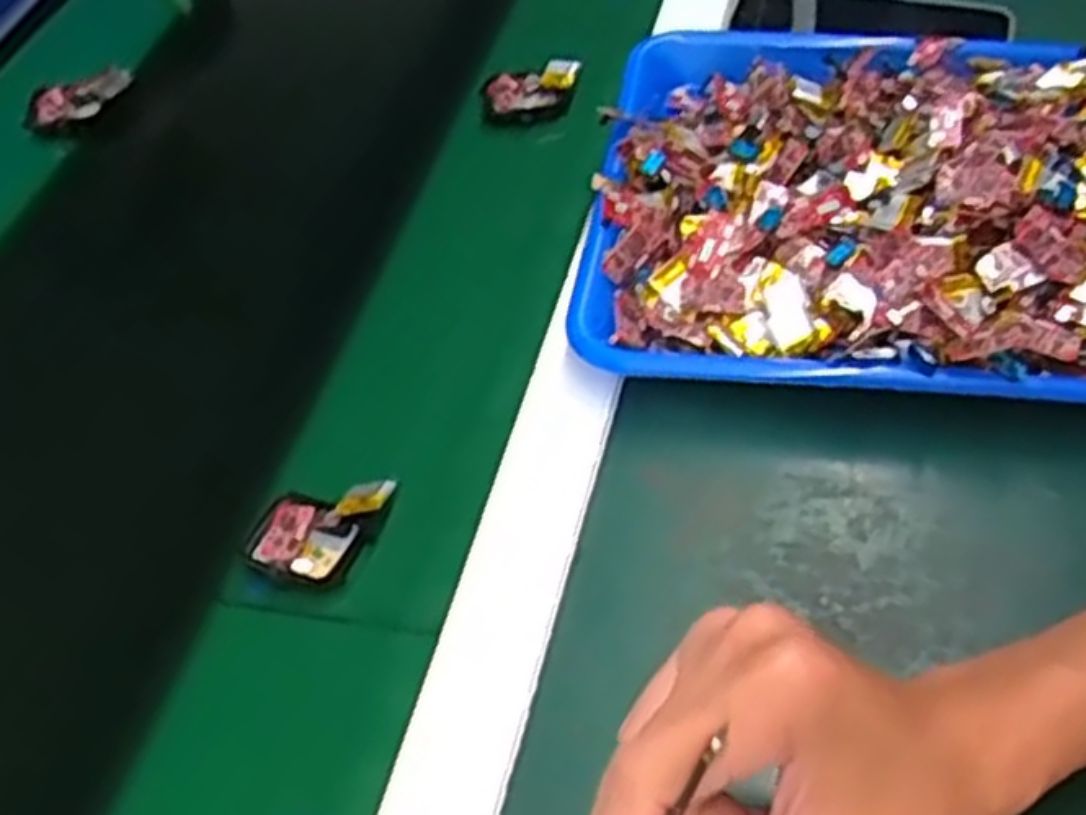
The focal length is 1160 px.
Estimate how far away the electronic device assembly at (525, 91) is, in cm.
65.0
